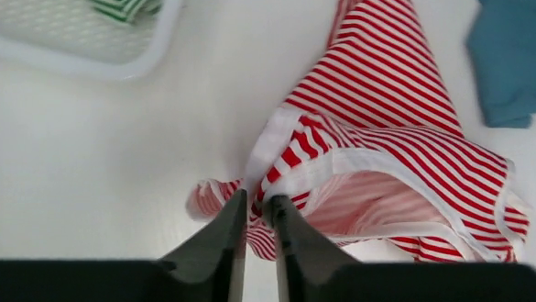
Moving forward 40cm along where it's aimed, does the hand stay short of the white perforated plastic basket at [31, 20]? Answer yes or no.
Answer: no
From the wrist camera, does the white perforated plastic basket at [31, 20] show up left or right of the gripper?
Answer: Should be left.
